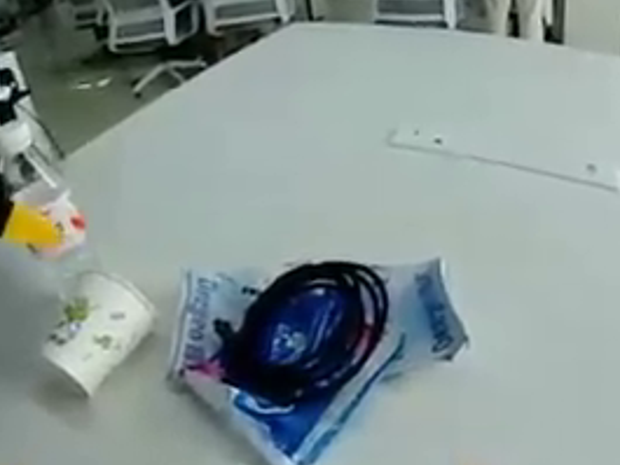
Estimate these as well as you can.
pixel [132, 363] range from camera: 13.8 in
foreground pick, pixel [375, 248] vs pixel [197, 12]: Pixel [375, 248]
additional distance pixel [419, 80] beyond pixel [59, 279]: 13.2 in
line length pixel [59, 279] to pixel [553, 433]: 17.6 in
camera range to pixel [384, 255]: 16.9 in
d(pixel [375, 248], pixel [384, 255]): 0.5 in
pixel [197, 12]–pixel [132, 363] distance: 124.3 in
